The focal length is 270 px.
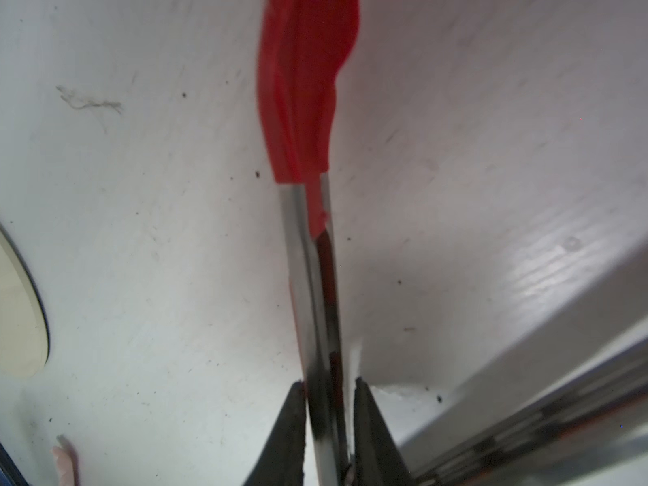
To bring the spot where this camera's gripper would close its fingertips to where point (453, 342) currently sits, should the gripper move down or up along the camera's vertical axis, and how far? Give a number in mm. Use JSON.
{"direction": "up", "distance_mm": 20}

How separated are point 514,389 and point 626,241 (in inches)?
1.97

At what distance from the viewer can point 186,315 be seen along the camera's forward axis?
129mm

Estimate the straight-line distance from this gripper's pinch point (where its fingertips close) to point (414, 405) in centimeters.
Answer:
3.2

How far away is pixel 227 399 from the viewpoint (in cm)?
13.7

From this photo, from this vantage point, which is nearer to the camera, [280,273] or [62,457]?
[280,273]

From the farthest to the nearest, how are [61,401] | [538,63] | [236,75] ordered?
[61,401] > [236,75] > [538,63]

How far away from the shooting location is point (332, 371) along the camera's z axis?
93 mm

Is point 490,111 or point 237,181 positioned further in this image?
point 237,181

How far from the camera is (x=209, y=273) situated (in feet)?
0.382

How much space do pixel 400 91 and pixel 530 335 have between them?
7.5cm

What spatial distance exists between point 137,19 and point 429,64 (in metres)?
0.100

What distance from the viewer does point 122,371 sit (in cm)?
16.4

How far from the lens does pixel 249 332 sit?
11.9cm

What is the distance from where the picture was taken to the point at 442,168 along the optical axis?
75 millimetres

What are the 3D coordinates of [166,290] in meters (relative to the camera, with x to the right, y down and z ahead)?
(-0.074, 0.021, 0.129)

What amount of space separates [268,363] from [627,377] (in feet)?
0.385

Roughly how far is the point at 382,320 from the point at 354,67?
0.074 meters

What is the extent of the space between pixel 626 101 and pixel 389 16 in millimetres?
56

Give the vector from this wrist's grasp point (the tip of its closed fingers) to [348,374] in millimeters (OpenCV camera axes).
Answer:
(8, -3, 11)

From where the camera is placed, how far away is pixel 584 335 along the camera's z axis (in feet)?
0.244

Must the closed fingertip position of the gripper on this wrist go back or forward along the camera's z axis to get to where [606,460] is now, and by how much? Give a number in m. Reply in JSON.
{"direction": "back", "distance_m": 0.020}

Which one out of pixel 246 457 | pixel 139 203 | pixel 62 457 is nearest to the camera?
pixel 139 203

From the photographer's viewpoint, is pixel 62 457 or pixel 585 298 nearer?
pixel 585 298

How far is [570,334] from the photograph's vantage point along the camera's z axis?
2.98 inches

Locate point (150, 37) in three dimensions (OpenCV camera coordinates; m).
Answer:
(-0.061, -0.067, 0.095)

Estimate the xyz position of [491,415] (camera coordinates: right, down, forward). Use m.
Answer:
(0.056, 0.054, 0.091)
